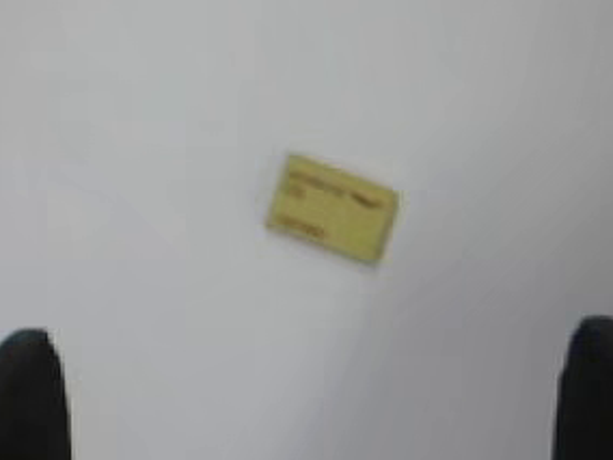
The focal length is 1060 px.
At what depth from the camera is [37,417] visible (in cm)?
10.9

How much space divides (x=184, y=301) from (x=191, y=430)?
0.035 m

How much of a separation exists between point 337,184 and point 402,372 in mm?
56

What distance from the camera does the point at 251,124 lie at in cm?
28.9

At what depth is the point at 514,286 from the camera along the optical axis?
29.1 centimetres

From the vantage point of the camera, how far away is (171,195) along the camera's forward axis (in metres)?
0.290

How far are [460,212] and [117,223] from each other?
0.094 meters

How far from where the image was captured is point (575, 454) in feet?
0.376

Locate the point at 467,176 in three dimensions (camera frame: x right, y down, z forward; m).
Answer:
(0.044, -0.015, 0.290)

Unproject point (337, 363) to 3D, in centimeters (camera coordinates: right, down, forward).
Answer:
(0.9, 3.7, 29.1)

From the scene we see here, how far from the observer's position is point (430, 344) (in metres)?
0.291

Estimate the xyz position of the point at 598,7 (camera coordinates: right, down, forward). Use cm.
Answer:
(8.1, -6.1, 28.8)

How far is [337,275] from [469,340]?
0.132 ft

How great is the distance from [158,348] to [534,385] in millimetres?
103

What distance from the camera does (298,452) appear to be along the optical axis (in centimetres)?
29.2

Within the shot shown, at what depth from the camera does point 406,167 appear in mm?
290

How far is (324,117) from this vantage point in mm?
289

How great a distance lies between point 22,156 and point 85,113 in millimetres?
21
